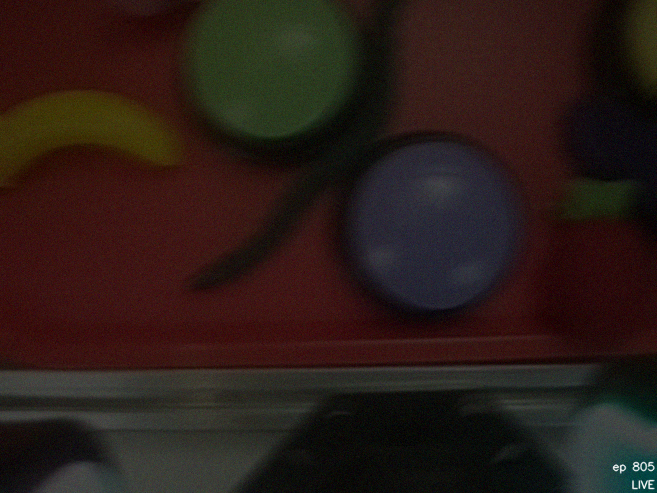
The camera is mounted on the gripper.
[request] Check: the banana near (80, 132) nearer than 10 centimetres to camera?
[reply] No
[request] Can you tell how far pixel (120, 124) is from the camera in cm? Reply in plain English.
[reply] The depth of pixel (120, 124) is 27.0 centimetres.
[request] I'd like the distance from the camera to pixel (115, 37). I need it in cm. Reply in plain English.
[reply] The photo places pixel (115, 37) at a depth of 28.5 centimetres.
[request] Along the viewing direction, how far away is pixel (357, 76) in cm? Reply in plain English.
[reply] From where the picture was taken, pixel (357, 76) is about 25.5 centimetres away.
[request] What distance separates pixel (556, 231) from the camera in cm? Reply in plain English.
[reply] Measured from the camera, pixel (556, 231) is 27.3 centimetres away.
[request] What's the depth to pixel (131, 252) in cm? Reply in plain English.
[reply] The camera is separated from pixel (131, 252) by 28.5 centimetres.
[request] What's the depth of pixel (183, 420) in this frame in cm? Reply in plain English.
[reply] The distance from the camera to pixel (183, 420) comes out to 28.1 centimetres.
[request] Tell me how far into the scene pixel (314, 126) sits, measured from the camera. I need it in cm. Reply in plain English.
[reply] Pixel (314, 126) appears at a camera distance of 25.1 centimetres.
